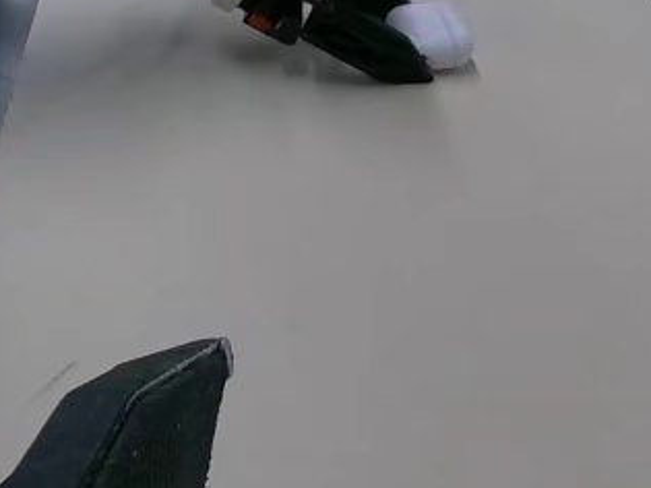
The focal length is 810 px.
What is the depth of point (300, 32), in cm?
42.4
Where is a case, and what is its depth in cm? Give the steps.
Position in the image: (439, 32)
Endpoints: (410, 4), (466, 63)
Size in the image = √((466 − 410)² + (63 − 4)²) = 81 px
Real size ≈ 4.6 cm
Distance = focal length × real size / size in the image = 810 × 4.6 / 81 = 46.0 cm
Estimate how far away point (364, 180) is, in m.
0.385
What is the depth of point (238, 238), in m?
0.349
